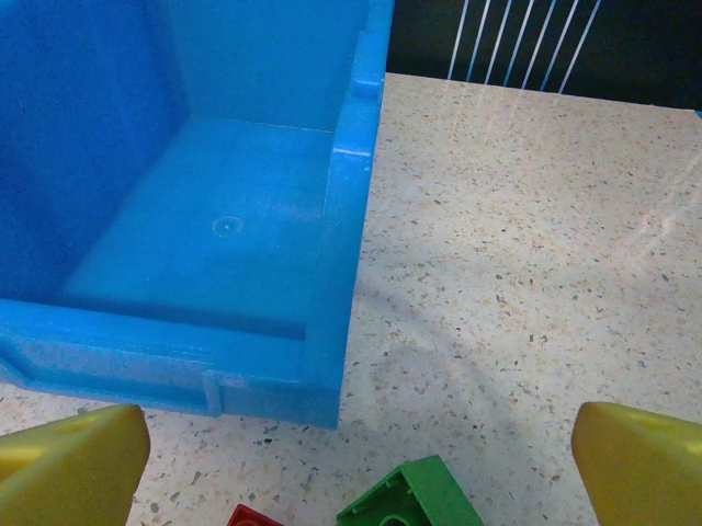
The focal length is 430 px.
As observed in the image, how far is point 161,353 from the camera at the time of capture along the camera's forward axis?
12.9cm

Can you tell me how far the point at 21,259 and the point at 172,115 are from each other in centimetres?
15.3

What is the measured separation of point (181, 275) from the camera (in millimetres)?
215

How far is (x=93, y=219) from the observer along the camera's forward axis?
22.0 centimetres

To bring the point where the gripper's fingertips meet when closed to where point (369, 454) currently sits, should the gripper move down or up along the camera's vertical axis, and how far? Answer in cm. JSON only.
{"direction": "down", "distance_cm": 3.8}

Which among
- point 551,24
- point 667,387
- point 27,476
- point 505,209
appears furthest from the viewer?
point 551,24

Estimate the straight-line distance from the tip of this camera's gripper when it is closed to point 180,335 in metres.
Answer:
0.067

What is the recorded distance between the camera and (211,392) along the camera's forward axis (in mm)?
142

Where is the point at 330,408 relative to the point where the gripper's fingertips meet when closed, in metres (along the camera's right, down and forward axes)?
(-0.009, 0.011, 0.047)

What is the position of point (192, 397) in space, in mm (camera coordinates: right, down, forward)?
(-56, 46, 150)

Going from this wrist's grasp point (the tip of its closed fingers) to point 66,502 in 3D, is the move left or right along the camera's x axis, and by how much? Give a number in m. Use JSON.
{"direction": "left", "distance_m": 0.048}

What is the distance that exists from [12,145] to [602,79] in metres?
0.468

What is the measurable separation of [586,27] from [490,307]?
0.318m

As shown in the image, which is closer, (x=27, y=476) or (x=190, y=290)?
(x=27, y=476)

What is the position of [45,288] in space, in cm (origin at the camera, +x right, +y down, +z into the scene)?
(-13.9, 1.0, 19.2)

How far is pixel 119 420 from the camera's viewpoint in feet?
0.275

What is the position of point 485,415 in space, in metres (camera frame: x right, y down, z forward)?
(0.056, 0.062, 0.180)

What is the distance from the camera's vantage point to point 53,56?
0.182 meters

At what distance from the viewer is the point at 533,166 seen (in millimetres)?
313

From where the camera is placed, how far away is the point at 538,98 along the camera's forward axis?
389mm

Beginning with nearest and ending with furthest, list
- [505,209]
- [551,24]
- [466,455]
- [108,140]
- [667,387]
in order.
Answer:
[466,455] < [667,387] < [108,140] < [505,209] < [551,24]

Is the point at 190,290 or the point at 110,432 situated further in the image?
the point at 190,290

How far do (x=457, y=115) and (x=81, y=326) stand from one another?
31.6 centimetres

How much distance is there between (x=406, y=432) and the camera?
172 mm

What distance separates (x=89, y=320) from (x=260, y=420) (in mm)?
75

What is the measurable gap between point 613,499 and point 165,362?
0.393 ft

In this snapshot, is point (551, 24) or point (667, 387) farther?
point (551, 24)
